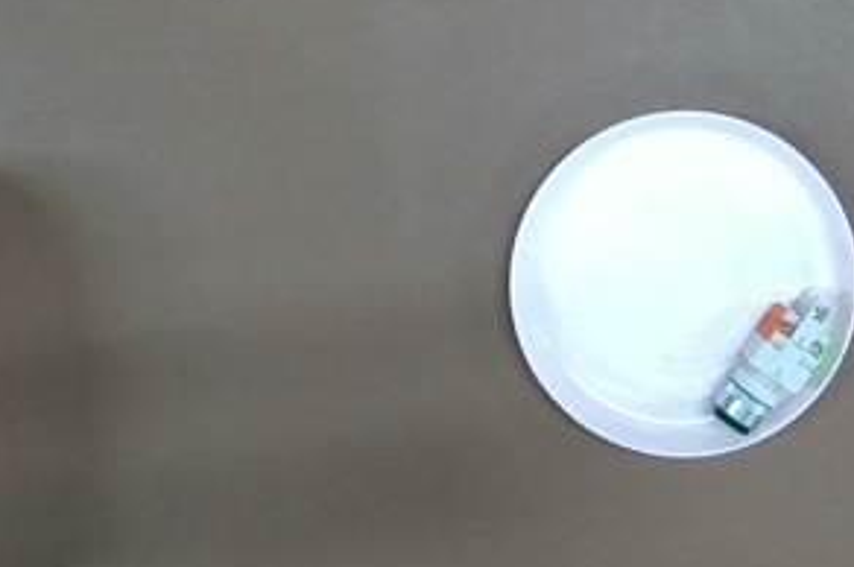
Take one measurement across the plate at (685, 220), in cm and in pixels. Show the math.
True size ≈ 18.5 cm
Edge pixels: (684, 112), (684, 457)
Apparent size = 457 - 112 = 345 px
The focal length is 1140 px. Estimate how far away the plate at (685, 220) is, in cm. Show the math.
Depth = focal length * true size / apparent size = 1140 * 18.5 / 345 = 61.1 cm
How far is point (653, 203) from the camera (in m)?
0.61
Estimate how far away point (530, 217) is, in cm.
60.1
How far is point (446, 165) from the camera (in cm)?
61.9
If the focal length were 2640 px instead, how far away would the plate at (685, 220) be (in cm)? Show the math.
Depth = focal length * true size / apparent size = 2640 * 18.5 / 345 = 141.6 cm
